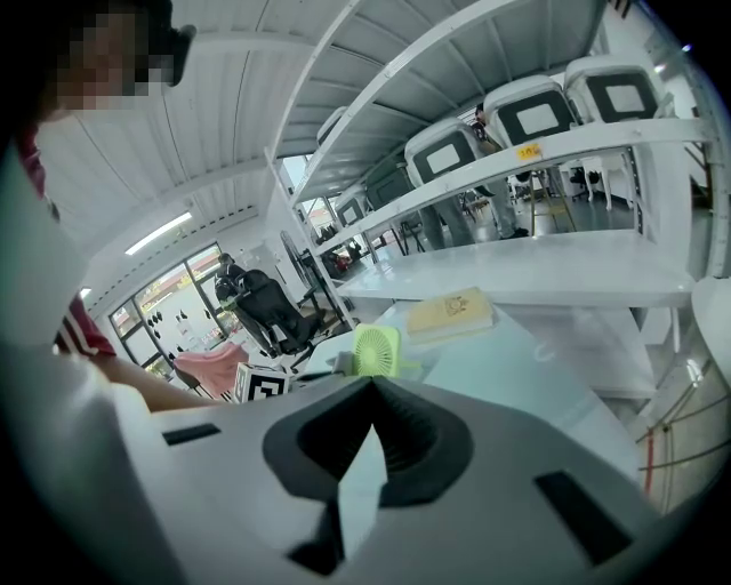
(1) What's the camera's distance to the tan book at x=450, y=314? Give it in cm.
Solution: 41.6 centimetres
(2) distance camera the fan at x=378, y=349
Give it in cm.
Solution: 33.2 centimetres
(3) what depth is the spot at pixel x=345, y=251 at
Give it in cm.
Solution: 461.3 centimetres
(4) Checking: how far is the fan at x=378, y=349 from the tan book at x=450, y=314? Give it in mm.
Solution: 213 millimetres
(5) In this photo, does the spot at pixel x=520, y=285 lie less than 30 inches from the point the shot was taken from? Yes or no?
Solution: yes
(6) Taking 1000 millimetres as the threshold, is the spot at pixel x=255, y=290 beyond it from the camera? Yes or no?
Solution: yes
